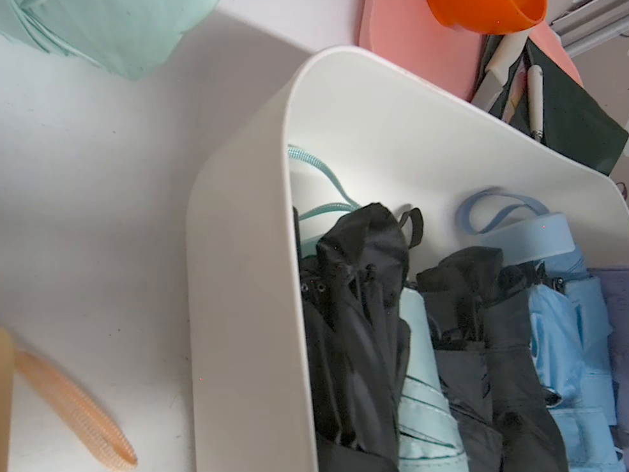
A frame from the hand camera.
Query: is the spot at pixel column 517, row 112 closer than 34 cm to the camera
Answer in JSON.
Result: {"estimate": false}
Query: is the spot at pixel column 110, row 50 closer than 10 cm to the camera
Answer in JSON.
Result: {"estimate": false}
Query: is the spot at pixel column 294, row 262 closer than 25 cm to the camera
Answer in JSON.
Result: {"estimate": true}
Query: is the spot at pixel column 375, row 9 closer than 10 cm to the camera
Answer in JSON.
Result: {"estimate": false}
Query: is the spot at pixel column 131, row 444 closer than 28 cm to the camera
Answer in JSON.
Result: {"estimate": true}
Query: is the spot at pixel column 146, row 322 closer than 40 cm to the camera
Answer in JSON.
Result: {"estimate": true}
